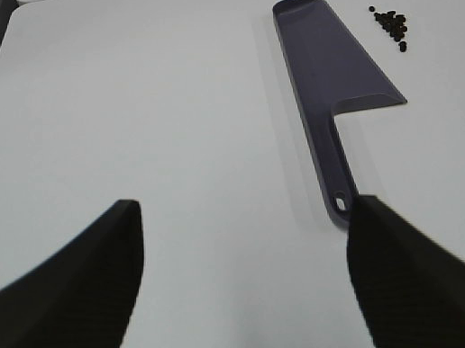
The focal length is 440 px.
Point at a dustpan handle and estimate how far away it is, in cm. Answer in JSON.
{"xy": [339, 187], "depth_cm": 39.7}
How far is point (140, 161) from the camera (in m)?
0.435
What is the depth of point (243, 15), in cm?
57.0
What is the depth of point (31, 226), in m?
0.399
